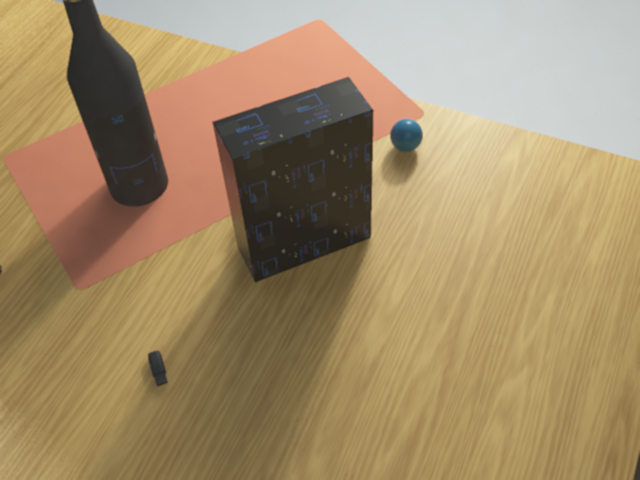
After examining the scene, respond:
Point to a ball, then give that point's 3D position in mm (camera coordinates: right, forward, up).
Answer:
(406,135), at (109, 982, 132)

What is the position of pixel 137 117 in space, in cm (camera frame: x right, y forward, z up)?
(-20.6, 87.7, 13.9)

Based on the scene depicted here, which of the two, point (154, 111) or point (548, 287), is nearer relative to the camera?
point (548, 287)

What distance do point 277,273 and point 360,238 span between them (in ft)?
0.352

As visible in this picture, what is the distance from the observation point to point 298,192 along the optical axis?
0.810m

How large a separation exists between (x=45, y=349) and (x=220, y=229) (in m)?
0.243

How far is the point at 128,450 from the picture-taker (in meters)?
0.776

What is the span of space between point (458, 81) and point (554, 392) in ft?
5.848

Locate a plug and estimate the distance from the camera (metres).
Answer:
(157, 367), 0.821 metres

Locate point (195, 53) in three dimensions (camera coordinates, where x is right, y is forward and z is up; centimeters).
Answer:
(-18.6, 115.7, 27.8)

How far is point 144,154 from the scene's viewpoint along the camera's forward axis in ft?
3.012

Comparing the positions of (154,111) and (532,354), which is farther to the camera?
(154,111)

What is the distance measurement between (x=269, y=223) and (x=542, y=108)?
1.732 meters

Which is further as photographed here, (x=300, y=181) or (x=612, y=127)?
(x=612, y=127)

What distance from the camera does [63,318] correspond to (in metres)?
0.876

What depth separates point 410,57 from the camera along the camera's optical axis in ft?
8.278

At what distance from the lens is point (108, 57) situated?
816 mm

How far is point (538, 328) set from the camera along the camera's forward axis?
33.21 inches

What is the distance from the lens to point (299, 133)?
0.750 meters
